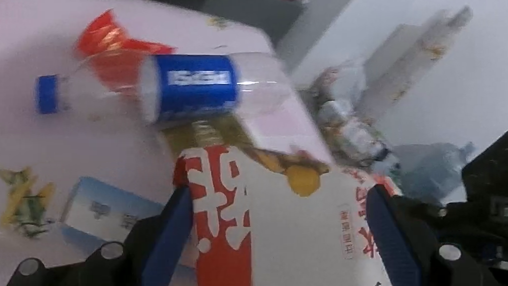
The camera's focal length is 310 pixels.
Scanning the picture right to left like Arabic text, which would you reach first, the blue cap at column 45, row 84 or the plastic bottle at column 170, row 86?
Options: the blue cap | the plastic bottle
=> the plastic bottle
To get the plastic bottle at column 170, row 86 sliding away from the blue cap at column 45, row 84, which side of it do I hit, right or left, camera view?
Options: right | left
=> left
